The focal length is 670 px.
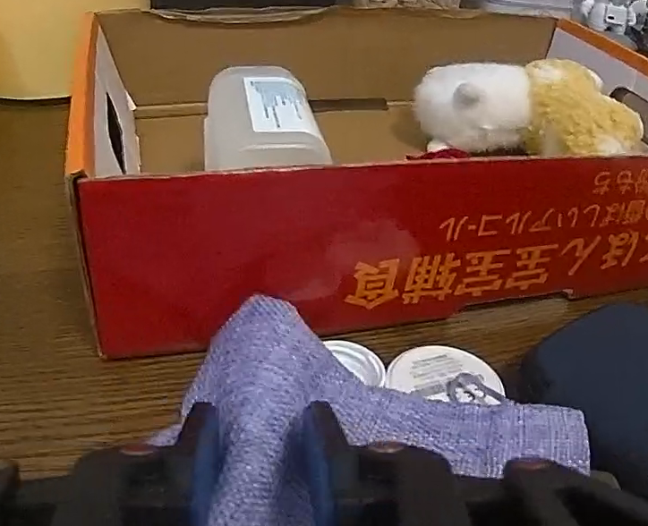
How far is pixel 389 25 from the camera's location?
41.2 cm

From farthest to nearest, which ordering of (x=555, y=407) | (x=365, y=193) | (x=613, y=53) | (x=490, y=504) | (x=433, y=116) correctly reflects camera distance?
(x=613, y=53) → (x=433, y=116) → (x=365, y=193) → (x=555, y=407) → (x=490, y=504)

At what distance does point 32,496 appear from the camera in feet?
0.280

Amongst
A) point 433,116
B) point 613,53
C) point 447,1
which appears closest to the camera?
point 433,116

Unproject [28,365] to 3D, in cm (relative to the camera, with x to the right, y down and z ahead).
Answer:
(-10.3, 3.6, 21.6)

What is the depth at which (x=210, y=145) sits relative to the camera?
0.240 m

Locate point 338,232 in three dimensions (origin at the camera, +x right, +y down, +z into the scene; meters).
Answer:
(0.005, -0.010, 0.212)

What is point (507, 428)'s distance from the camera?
172mm

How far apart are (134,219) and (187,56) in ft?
0.750

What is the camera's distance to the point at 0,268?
0.261 m

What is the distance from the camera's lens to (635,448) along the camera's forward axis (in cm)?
17.5

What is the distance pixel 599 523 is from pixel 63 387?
0.584 ft

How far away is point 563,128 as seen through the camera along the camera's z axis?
0.340 metres

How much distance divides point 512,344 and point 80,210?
0.161 meters

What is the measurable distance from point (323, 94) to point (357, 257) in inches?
9.19

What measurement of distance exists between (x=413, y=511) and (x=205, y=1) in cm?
54.0

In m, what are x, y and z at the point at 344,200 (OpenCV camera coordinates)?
(0.006, -0.019, 0.205)

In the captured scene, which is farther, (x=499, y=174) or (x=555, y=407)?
(x=499, y=174)

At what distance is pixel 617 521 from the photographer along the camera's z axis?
0.081 meters

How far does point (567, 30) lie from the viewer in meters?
0.435

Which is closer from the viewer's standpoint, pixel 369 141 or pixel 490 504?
pixel 490 504

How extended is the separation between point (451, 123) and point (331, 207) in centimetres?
18.2

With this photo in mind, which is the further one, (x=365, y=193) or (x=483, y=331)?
(x=483, y=331)
